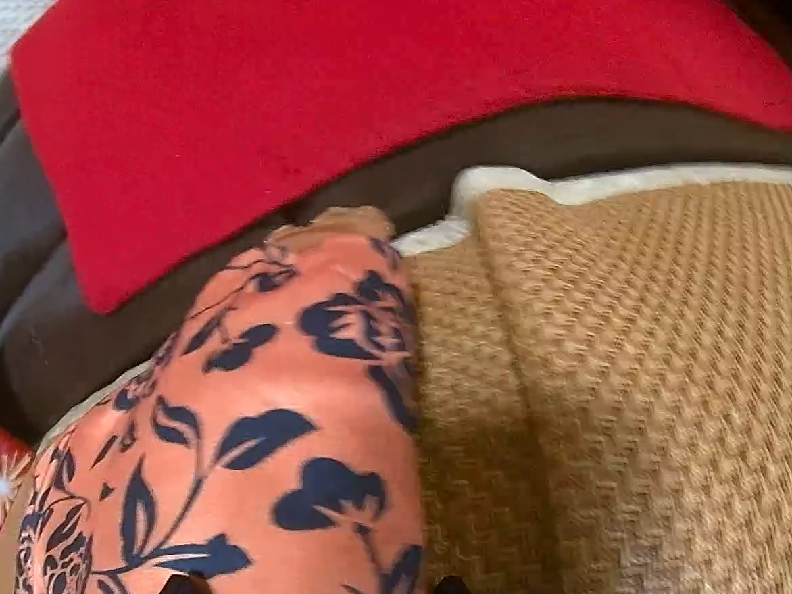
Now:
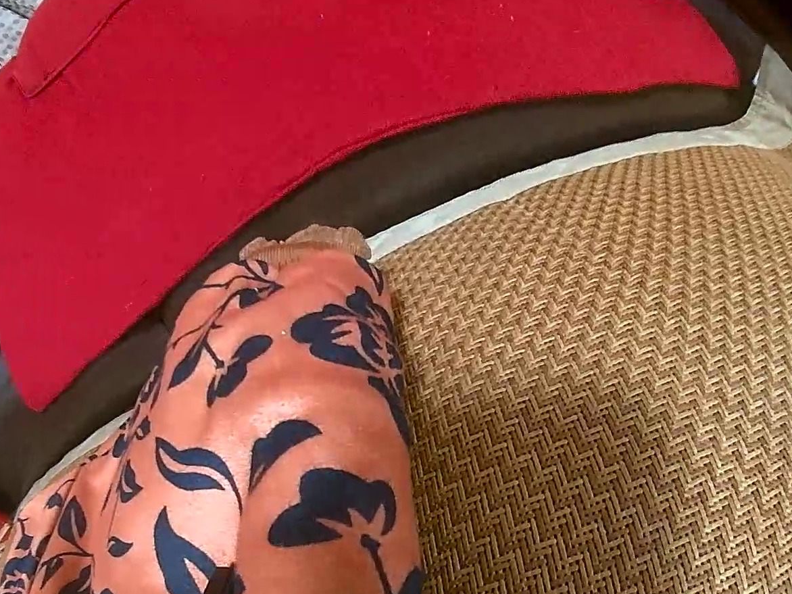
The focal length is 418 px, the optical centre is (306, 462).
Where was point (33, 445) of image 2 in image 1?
[80, 361]
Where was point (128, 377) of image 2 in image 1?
hidden
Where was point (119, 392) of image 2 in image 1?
hidden
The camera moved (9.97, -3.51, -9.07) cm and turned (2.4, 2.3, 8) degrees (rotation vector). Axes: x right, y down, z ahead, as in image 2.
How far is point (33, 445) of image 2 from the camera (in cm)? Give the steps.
In image 1: (80, 361)
Lens distortion: too large to triangulate
Depth by eye ≈ 49.3 cm
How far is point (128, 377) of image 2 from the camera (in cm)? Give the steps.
In image 1: hidden, so can't triangulate
Depth by eye ≈ 40.4 cm
